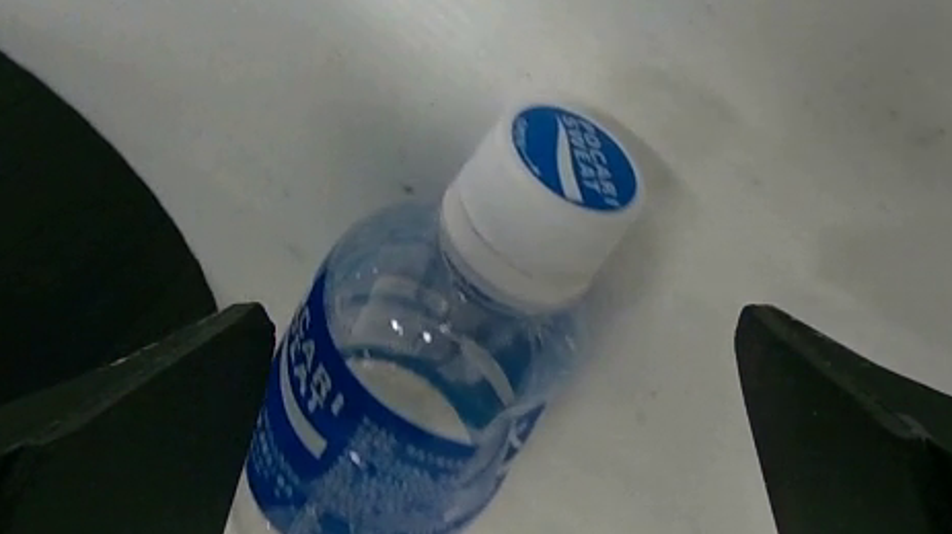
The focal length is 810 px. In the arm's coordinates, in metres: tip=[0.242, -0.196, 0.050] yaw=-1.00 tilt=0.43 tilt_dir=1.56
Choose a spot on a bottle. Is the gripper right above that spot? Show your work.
Bottle: pixel (428, 348)
Where the gripper would land: (518, 317)
Gap right in the image ≈ -0.014 m
Gap up in the image ≈ -0.003 m
Image right, in the arm's axes = (cos(yaw), sin(yaw)) = (cos(-1.00), sin(-1.00)) = (0.540, -0.841)
Image up, in the arm's axes = (-sin(yaw), cos(yaw)) = (0.841, 0.540)
Move = gap right · image right + gap up · image up = -0.014 · (0.540, -0.841) + (-0.003) · (0.841, 0.540) = (-0.010, 0.010) m
Target = tip + move = (0.242, -0.196) + (-0.010, 0.010) = (0.232, -0.186) m
Distance to move = √((-0.010)² + 0.010²) = 0.014 m
Lined up (within 0.02 m)? 0.014 < 0.02, so yes
